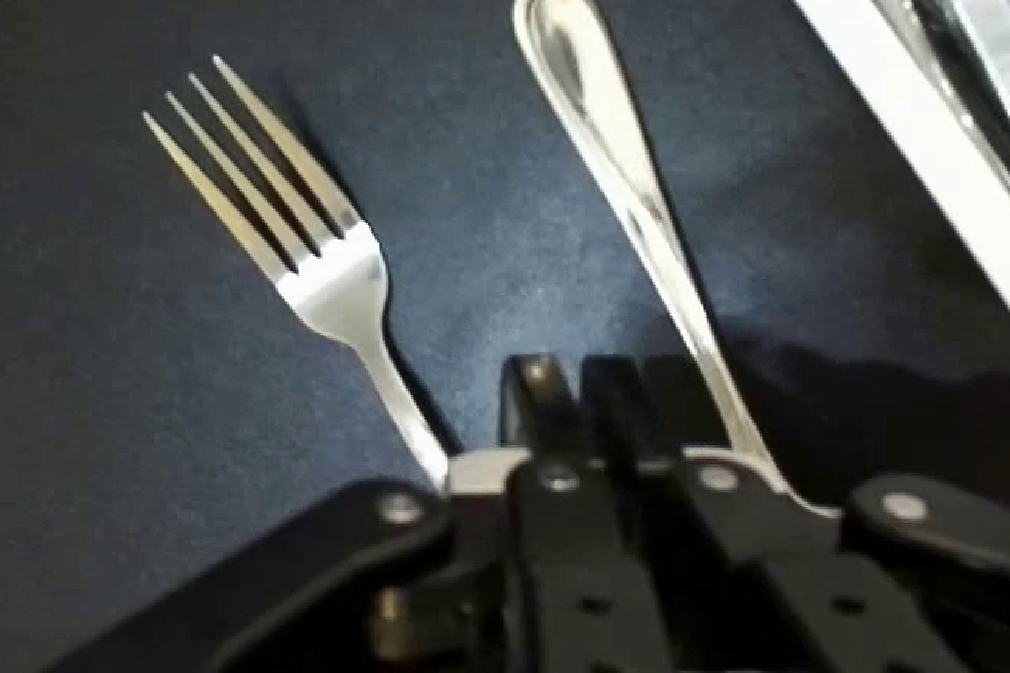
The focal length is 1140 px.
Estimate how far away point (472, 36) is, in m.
0.24
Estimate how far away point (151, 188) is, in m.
0.27
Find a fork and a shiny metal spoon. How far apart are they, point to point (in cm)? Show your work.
Fork: pixel (312, 248), depth ≈ 24.9 cm
Shiny metal spoon: pixel (560, 28), depth ≈ 23.2 cm
Gap in the image plane ≈ 6.8 cm
Depth gap = 24.9 − 23.2 = 1.7 cm
Straight-line distance = √(gap in the image plane² + depth gap²) = √(6.8² + 1.7²) = 7.0 cm
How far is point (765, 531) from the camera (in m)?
0.12
